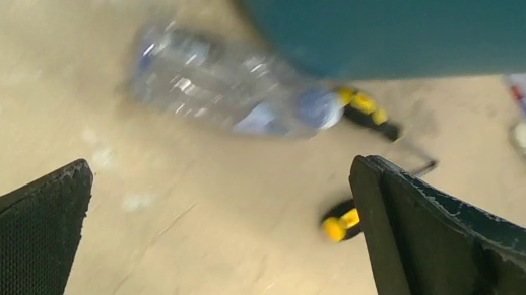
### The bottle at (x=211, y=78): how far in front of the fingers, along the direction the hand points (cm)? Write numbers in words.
twelve centimetres

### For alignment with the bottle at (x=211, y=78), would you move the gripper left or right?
left

